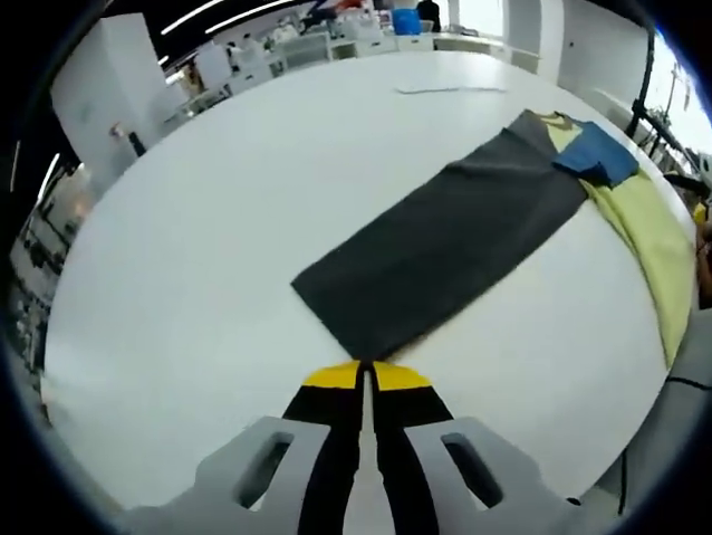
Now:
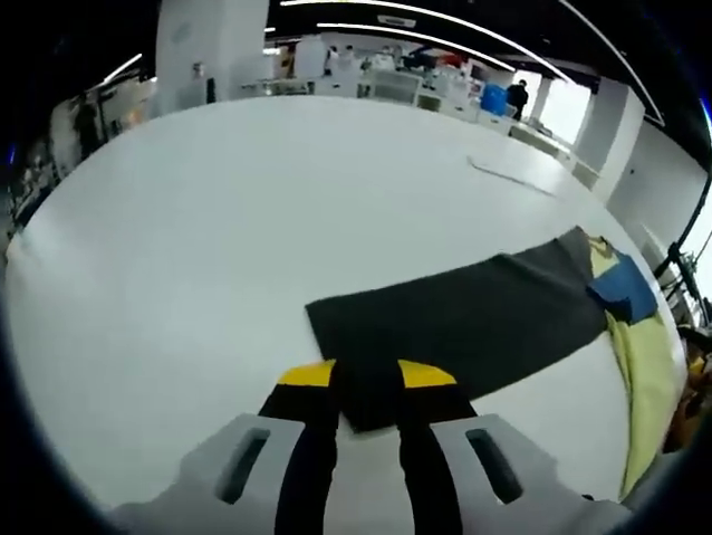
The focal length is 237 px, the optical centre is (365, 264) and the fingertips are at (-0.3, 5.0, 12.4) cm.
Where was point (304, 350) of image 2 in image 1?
[306, 327]
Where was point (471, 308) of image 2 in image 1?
[436, 225]
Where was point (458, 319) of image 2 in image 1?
[427, 239]
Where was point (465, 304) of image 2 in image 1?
[430, 223]
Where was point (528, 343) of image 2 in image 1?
[506, 236]
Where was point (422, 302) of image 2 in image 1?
[388, 236]
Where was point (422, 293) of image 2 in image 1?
[385, 228]
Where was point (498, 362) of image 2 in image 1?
[480, 264]
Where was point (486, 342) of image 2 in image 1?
[461, 250]
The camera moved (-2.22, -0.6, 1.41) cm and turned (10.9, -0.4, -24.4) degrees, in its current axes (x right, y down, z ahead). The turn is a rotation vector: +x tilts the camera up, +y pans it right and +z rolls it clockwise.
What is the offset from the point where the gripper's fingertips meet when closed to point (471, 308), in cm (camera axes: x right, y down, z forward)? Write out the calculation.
Match in image 1: (436, 225)
Lens distortion: too large to triangulate
Depth by eye ≈ 16.6 cm
Right of the camera ≈ 8.1 cm
Down from the camera ≈ 3.4 cm
Offset = (right, down, depth) − fingertips = (8.1, 3.4, 16.6) − (-0.3, 5.0, 12.4) = (8.4, -1.6, 4.2) cm
Would closing now pinch that exact spot? no
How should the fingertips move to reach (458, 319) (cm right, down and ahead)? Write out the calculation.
Match in image 1: (427, 239)
Lens distortion: too large to triangulate
Depth by eye ≈ 15.9 cm
Right of the camera ≈ 6.7 cm
Down from the camera ≈ 4.0 cm
Offset = (right, down, depth) − fingertips = (6.7, 4.0, 15.9) − (-0.3, 5.0, 12.4) = (7.0, -1.0, 3.5) cm
Would closing now pinch that exact spot? no
